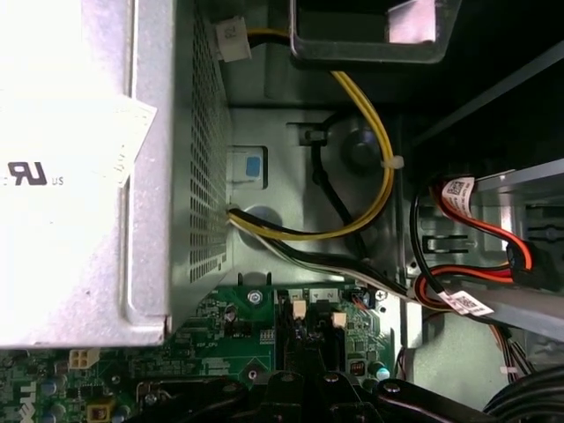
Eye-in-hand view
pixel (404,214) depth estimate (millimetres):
215
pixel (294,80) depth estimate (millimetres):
177
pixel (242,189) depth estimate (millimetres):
215
